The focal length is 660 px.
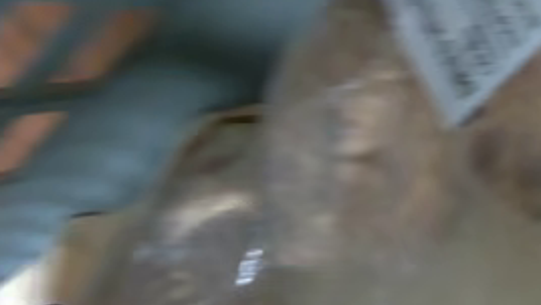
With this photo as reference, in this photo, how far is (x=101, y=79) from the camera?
0.155 meters

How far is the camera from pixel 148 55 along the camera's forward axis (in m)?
0.156

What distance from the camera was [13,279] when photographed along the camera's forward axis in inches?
8.06

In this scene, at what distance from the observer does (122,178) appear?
0.184 metres

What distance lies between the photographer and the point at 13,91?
0.454 feet

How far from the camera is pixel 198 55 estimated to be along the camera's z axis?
159mm

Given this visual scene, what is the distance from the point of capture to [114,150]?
179mm

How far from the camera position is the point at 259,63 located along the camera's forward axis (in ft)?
0.521

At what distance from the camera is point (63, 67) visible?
5.57 inches
